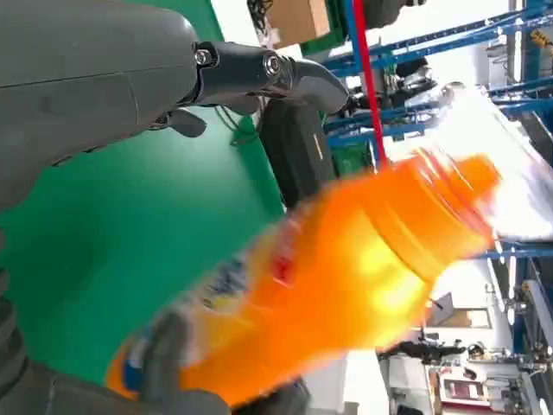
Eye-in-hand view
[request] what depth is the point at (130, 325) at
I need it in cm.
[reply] Roughly 39 centimeters.
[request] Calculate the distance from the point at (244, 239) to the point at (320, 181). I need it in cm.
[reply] Roughly 32 centimeters.
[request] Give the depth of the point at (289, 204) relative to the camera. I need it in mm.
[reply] Roughly 953 millimeters.
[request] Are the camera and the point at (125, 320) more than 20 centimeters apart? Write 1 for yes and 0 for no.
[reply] 1
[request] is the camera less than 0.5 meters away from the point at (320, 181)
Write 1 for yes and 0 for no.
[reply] 0
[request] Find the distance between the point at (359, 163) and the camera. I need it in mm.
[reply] Roughly 3216 millimeters.
